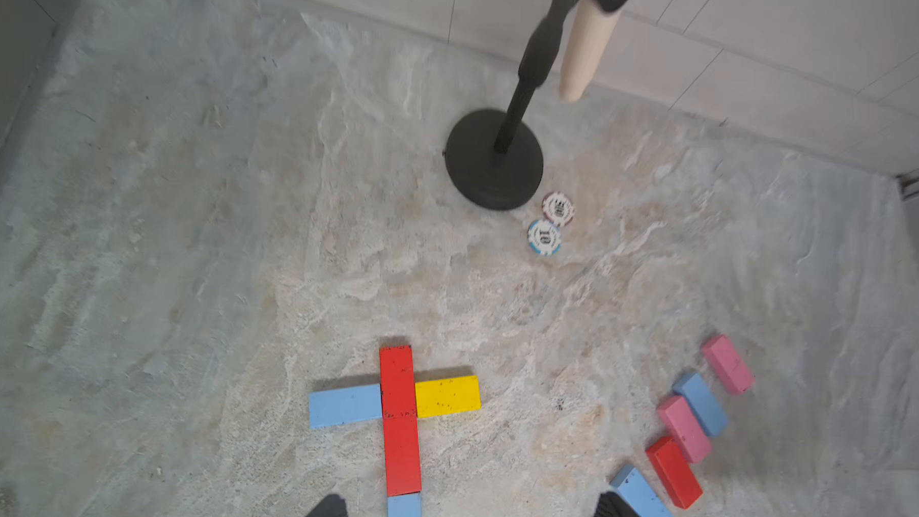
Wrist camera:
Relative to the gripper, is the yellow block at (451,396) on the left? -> Yes
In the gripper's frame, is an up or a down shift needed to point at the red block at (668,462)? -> Down
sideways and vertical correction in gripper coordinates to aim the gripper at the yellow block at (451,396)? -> Left: 20 mm, down: 117 mm
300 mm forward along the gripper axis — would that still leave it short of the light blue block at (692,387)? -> No
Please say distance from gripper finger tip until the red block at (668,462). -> Approx. 330 mm
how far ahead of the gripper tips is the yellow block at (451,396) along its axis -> Approx. 181 mm
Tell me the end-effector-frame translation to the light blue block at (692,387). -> Right: 235 mm, down: 146 mm, forward: 227 mm
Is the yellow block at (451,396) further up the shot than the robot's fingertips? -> Yes
